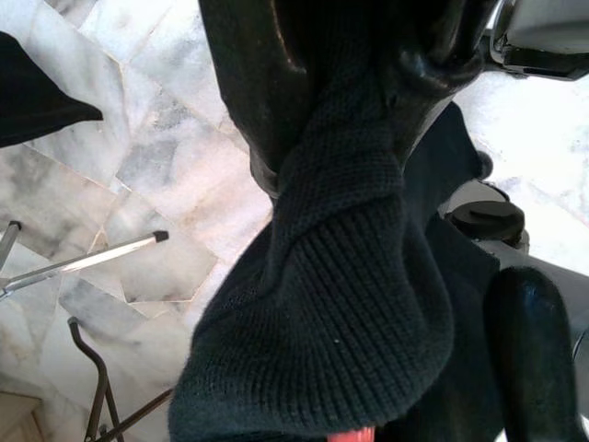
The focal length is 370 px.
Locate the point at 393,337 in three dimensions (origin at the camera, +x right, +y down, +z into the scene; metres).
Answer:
(0.015, 0.016, 0.054)

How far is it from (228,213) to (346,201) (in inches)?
31.65

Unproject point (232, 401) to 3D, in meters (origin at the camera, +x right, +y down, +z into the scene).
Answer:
(-0.010, 0.029, 0.060)

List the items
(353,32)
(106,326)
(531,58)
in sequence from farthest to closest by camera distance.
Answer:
1. (106,326)
2. (531,58)
3. (353,32)

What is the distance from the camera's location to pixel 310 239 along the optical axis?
5.4 cm

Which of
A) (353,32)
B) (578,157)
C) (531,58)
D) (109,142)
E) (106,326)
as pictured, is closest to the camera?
(353,32)

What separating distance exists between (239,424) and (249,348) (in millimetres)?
13

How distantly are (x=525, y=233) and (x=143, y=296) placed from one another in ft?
2.912

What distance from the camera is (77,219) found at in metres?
0.912

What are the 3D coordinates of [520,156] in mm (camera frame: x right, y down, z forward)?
(420, -134, 661)

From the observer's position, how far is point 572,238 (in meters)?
0.697

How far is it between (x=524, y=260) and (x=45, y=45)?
0.967 meters

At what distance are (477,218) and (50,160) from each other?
0.930 metres

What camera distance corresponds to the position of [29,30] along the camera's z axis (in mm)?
771

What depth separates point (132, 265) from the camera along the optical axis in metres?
0.933

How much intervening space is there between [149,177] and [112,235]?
7.75 inches

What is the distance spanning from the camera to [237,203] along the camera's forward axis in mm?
828

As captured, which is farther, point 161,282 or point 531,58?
point 161,282

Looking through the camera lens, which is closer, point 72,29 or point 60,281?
point 72,29

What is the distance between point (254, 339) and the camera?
0.203 ft

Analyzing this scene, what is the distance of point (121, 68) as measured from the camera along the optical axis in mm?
760

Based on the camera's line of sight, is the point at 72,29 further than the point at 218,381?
Yes

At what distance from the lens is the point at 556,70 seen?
1.022ft
